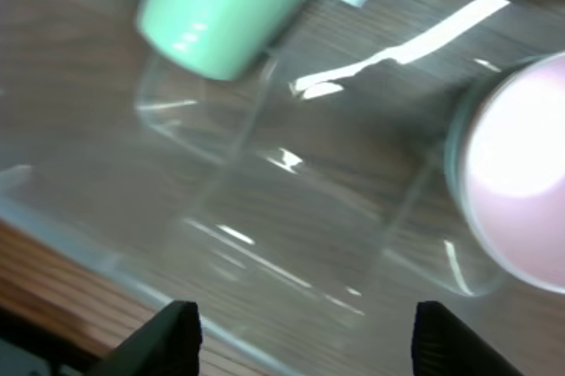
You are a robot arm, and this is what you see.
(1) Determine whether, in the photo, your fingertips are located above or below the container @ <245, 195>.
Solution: In the photo, the fingertips are below the container @ <245, 195>.
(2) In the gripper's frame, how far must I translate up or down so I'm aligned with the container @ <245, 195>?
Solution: The up/down offset of the container @ <245, 195> from the tool axis, in the gripper's frame, is 7.6 centimetres down.
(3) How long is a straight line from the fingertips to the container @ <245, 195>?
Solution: The fingertips are 20.6 centimetres from the container @ <245, 195>.
